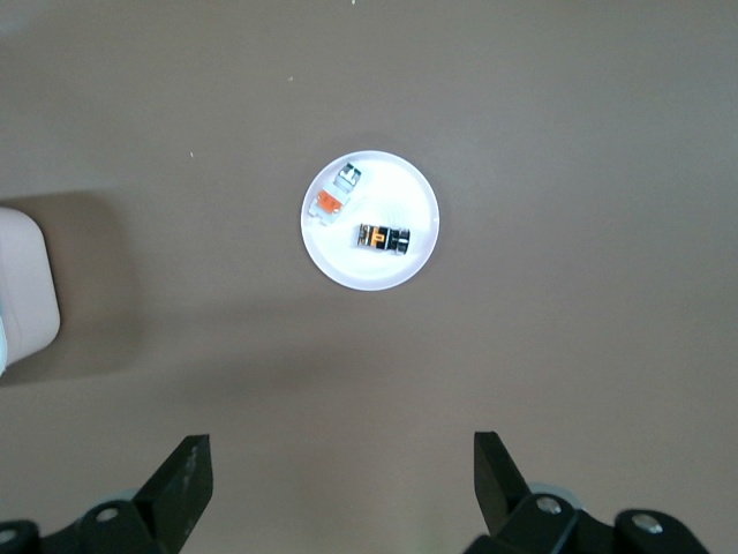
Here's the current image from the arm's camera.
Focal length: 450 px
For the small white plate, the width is 18.5 cm.
